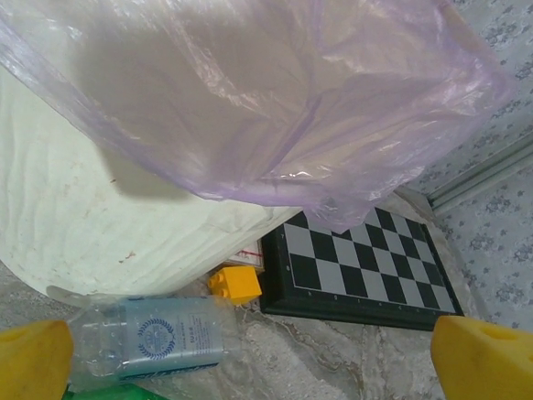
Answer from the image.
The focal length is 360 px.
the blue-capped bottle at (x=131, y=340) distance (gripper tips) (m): 0.185
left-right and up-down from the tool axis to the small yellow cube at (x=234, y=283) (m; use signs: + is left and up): +0.013, -0.153
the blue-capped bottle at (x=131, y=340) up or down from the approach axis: down
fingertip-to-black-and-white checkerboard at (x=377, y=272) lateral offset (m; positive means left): -0.174
